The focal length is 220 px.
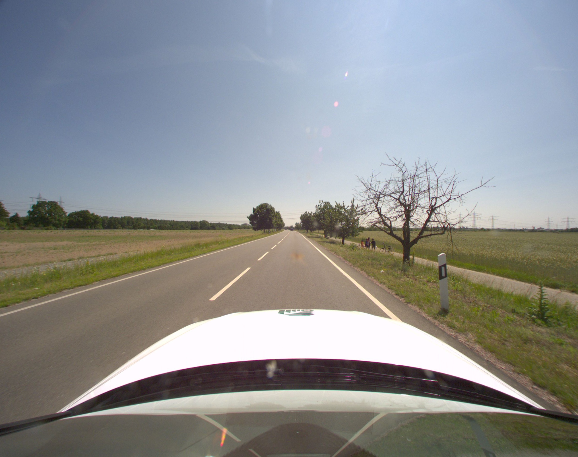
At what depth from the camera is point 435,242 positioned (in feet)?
83.9

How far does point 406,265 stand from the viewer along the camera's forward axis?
8.57m

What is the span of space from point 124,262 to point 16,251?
23.8 meters

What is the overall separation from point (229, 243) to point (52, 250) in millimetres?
18128

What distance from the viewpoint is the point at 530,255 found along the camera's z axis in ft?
41.9

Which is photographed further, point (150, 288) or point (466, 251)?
point (466, 251)

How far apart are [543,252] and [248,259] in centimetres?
1876

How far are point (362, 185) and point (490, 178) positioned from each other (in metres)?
5.87

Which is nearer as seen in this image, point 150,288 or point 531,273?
point 150,288

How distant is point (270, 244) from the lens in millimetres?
21786

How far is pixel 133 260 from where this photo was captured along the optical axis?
10985mm

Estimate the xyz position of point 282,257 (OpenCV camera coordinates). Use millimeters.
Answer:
(-539, 1579, 11424)

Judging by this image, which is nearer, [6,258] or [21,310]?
[21,310]

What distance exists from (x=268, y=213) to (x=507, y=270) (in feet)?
193

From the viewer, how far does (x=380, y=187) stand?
1287cm

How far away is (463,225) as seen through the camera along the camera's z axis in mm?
9719

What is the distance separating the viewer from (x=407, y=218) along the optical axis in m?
10.3

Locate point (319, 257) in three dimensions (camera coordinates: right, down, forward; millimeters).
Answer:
(1384, 1565, 11374)

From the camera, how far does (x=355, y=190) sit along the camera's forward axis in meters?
12.4

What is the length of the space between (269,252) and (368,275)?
8109 millimetres

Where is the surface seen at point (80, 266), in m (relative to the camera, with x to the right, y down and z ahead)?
(-8.16, 1.49, 8.30)

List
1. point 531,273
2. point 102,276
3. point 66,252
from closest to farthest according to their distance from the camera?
point 102,276, point 531,273, point 66,252

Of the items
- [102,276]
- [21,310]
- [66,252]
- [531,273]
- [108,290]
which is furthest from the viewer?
[66,252]
